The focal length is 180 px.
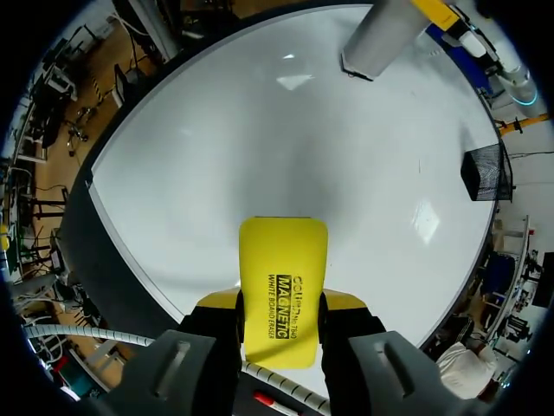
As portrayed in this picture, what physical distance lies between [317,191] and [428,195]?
0.533 ft

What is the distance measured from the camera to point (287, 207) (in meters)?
0.170

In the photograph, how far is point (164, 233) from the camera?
6.31 inches

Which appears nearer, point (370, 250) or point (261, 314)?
point (261, 314)

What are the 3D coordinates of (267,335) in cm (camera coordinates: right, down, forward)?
(-0.8, 6.9, 8.5)

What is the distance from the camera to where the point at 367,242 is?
0.579 feet

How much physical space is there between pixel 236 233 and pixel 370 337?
0.140 metres

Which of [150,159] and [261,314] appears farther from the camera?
[150,159]

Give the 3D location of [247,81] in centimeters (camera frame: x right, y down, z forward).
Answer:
(-3.9, -14.6, 16.5)

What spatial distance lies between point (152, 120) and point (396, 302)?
1.241ft

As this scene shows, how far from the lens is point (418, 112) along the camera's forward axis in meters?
0.183

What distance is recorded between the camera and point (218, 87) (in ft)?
0.533

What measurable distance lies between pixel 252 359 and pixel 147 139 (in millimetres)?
234

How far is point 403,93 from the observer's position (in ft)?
0.594

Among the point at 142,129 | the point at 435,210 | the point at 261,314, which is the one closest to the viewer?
the point at 261,314

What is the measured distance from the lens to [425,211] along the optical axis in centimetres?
18.4

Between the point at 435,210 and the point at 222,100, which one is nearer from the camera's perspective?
the point at 222,100

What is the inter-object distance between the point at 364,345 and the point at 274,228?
71mm

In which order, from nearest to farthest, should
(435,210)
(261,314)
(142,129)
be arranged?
(261,314) → (142,129) → (435,210)

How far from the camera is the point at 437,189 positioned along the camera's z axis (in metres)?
0.186

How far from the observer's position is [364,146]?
0.175m

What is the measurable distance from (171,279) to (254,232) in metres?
0.136

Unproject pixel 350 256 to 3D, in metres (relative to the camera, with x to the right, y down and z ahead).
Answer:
(0.071, 0.045, 0.175)
